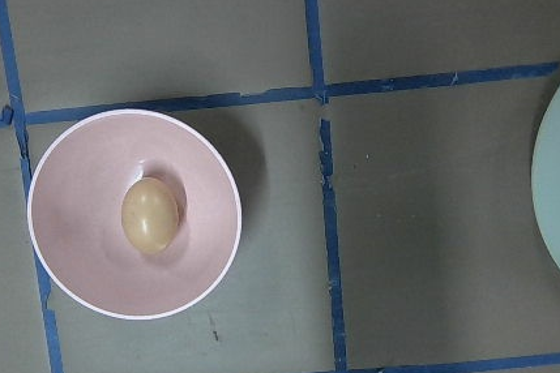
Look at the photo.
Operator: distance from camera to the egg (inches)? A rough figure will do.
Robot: Its depth is about 18 inches.
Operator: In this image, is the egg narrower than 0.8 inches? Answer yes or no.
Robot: no
